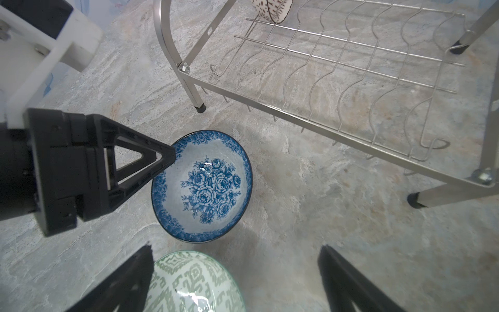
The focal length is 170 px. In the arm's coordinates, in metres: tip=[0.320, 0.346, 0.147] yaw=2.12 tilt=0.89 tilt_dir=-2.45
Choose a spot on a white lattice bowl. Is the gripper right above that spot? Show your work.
White lattice bowl: at (193, 284)
Going straight down, the gripper lands at: (257, 246)
Offset right in the picture ≈ -0.058 m
Offset up in the picture ≈ -0.030 m
Picture right, in the arm's axes = (cos(yaw), sin(yaw)) = (cos(2.12), sin(2.12)) = (-0.522, 0.853)
Picture up, in the arm's axes = (-sin(yaw), cos(yaw)) = (-0.853, -0.522)
Move = offset right × picture right + offset up × picture up = -0.058 × (-0.522, 0.853) + (-0.030) × (-0.853, -0.522) = (0.056, -0.034) m
Target = tip + move = (0.320, 0.346) + (0.056, -0.034) = (0.376, 0.312) m
Length of the move = √(0.056² + (-0.034)²) = 0.066 m
Lined up (within 0.02 m)? 0.066 ≥ 0.02, so no
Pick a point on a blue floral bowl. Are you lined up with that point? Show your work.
Blue floral bowl: at (201, 190)
Going straight down, the gripper lands at: (257, 246)
Offset right in the picture ≈ -0.066 m
Offset up in the picture ≈ 0.060 m
Picture right, in the arm's axes = (cos(yaw), sin(yaw)) = (cos(2.12), sin(2.12)) = (-0.522, 0.853)
Picture up, in the arm's axes = (-sin(yaw), cos(yaw)) = (-0.853, -0.522)
Move = offset right × picture right + offset up × picture up = -0.066 × (-0.522, 0.853) + 0.060 × (-0.853, -0.522) = (-0.017, -0.088) m
Target = tip + move = (0.320, 0.346) + (-0.017, -0.088) = (0.303, 0.258) m
Length of the move = √((-0.017)² + (-0.088)²) = 0.090 m
Lined up (within 0.02 m)? 0.090 ≥ 0.02, so no
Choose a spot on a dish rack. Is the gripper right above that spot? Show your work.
Dish rack: at (319, 114)
Going straight down, the gripper lands at: (257, 246)
Offset right in the picture ≈ 0.099 m
Offset up in the picture ≈ 0.166 m
Picture right, in the arm's axes = (cos(yaw), sin(yaw)) = (cos(2.12), sin(2.12)) = (-0.522, 0.853)
Picture up, in the arm's axes = (-sin(yaw), cos(yaw)) = (-0.853, -0.522)
Move = offset right × picture right + offset up × picture up = 0.099 × (-0.522, 0.853) + 0.166 × (-0.853, -0.522) = (-0.193, -0.002) m
Target = tip + move = (0.320, 0.346) + (-0.193, -0.002) = (0.127, 0.344) m
Length of the move = √((-0.193)² + (-0.002)²) = 0.193 m
Lined up (within 0.02 m)? 0.193 ≥ 0.02, so no
